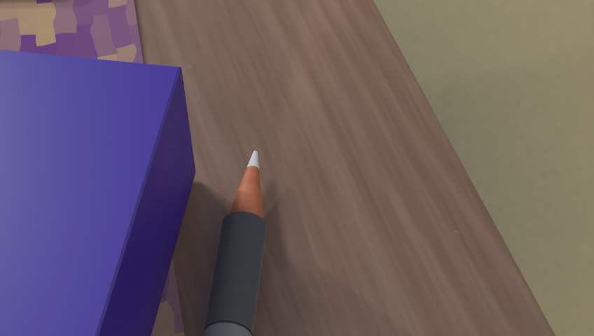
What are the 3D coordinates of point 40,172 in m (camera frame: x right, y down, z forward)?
(-0.083, 0.001, 0.356)

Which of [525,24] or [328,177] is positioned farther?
[525,24]

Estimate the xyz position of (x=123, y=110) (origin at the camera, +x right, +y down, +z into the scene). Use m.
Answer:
(-0.059, -0.020, 0.373)

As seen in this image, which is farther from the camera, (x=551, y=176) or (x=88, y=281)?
(x=551, y=176)

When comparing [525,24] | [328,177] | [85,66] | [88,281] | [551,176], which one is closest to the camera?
[88,281]

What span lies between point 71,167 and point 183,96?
0.057 meters

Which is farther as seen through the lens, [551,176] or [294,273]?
[551,176]

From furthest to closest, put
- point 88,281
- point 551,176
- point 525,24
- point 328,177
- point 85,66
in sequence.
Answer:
point 525,24, point 551,176, point 328,177, point 85,66, point 88,281

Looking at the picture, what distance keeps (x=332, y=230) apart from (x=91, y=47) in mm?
142

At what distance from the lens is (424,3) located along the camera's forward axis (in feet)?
6.203

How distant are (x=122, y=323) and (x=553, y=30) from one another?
62.98 inches

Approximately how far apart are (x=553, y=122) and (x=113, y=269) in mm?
1456

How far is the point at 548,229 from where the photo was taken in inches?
62.11

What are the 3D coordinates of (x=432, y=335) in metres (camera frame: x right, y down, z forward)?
(0.048, 0.059, 0.385)

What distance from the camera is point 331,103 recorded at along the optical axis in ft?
1.501

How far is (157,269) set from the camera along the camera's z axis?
1.259ft

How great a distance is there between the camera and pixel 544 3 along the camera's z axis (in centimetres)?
188.6

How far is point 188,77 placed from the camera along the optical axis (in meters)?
0.469

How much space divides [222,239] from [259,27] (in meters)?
0.127

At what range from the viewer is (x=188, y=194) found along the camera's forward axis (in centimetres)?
42.1

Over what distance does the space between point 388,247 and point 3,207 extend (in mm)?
143

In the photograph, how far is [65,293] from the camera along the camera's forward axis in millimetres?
326

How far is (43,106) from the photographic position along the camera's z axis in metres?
0.375
